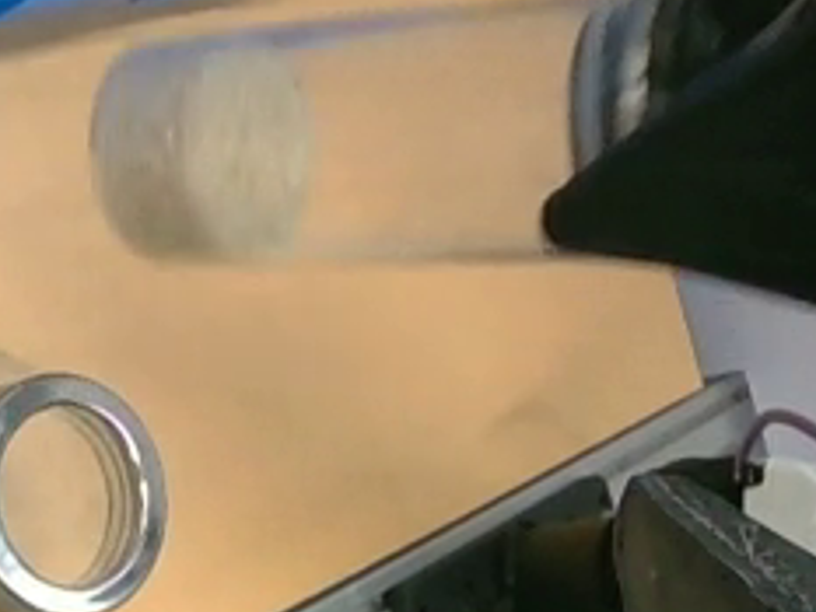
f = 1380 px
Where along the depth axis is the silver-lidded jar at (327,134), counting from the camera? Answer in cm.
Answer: 33.5 cm.
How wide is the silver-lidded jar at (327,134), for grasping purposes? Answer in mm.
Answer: 62 mm.
